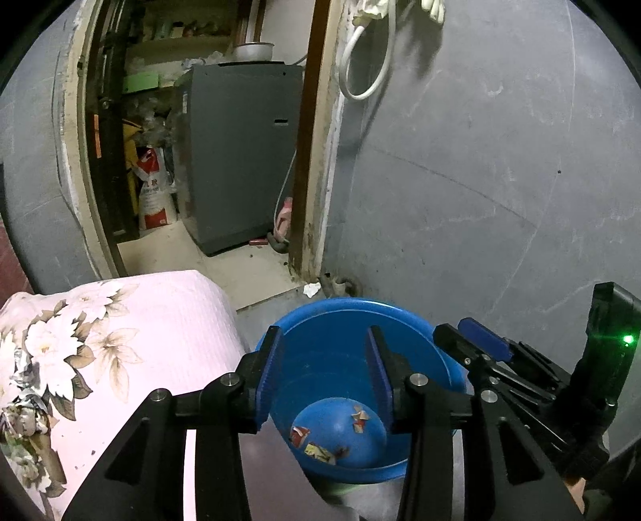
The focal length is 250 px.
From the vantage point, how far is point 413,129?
0.566 m

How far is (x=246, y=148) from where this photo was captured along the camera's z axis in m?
0.889

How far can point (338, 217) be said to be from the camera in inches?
35.08

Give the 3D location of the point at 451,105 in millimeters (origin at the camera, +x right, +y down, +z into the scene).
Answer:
(322, -409, 447)

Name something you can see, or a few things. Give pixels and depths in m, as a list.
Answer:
- blue plastic basin (344,320): 0.377 m
- grey wall (500,180): 0.427 m
- grey appliance (240,152): 0.883 m
- white hose (344,65): 0.435 m
- pink flowered cloth (132,341): 0.152 m

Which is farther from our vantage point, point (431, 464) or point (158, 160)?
point (158, 160)

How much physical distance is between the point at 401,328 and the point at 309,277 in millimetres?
679

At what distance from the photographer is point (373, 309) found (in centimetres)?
37.1

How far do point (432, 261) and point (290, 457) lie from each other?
2.134ft

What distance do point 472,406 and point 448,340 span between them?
9.6 cm

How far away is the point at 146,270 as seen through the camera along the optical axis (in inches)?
38.14

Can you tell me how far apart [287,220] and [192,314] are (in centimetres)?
96.3

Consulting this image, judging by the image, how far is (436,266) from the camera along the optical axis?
657mm

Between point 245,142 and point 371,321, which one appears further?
point 245,142

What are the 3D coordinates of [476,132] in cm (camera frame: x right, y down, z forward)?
(36.6, -32.4, 42.7)

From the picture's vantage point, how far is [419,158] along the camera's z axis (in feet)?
1.922

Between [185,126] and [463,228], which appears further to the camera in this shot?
[185,126]

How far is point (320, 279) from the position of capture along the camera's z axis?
1.017 metres
